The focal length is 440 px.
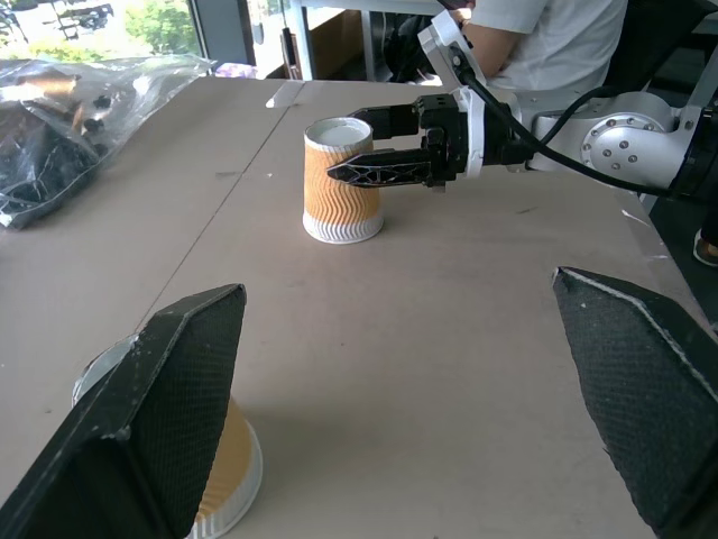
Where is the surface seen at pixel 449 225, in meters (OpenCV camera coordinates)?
(0.077, -0.040, 0.385)

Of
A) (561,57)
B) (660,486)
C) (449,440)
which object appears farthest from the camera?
(561,57)

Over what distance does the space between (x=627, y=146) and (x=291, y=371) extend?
26.7 centimetres

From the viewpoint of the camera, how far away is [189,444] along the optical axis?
69mm

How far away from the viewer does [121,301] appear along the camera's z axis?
0.327 m

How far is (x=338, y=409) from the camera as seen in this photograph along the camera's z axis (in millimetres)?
258

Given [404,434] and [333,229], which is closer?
[404,434]

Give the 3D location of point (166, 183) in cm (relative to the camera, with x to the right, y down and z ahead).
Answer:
(-19.9, -9.0, 45.2)

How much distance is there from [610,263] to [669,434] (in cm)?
32.0

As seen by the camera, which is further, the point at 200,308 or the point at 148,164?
the point at 148,164

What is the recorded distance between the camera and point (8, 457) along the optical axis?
9.41 inches

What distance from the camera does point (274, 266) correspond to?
35.2 centimetres

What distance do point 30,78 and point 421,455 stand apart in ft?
1.796

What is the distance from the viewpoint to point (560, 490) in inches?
8.77

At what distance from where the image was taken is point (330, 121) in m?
0.346

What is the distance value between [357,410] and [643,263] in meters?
0.256

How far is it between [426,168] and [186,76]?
488 millimetres

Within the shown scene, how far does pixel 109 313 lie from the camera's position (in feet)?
1.040

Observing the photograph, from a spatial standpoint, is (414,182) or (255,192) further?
(255,192)

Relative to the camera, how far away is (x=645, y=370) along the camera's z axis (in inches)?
2.75

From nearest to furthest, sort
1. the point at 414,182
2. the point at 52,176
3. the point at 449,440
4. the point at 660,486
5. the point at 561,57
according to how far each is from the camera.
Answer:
1. the point at 660,486
2. the point at 449,440
3. the point at 414,182
4. the point at 52,176
5. the point at 561,57

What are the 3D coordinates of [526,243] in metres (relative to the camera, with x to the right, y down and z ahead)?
(0.136, -0.023, 0.364)

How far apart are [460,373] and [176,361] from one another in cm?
23.2
